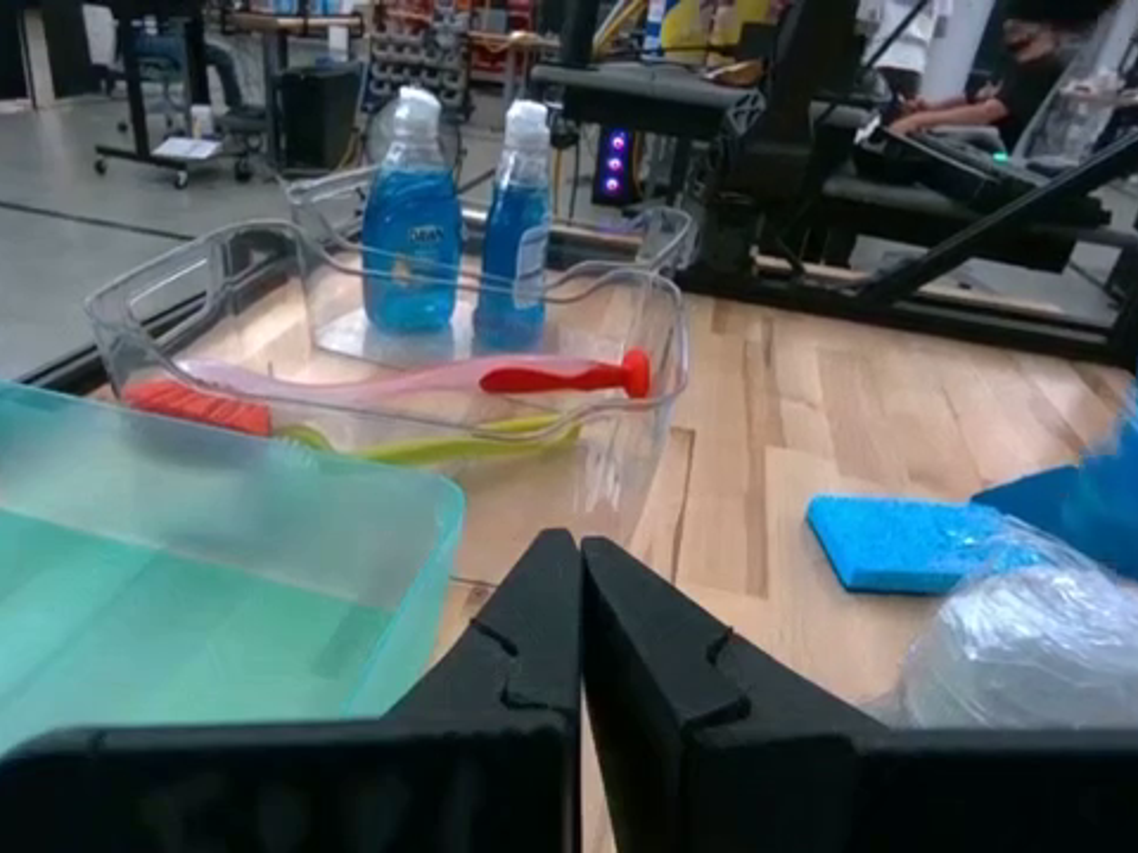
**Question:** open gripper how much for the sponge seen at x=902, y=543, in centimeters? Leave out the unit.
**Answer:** 8.0

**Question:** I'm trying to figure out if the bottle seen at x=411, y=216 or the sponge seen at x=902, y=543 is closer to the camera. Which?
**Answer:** sponge

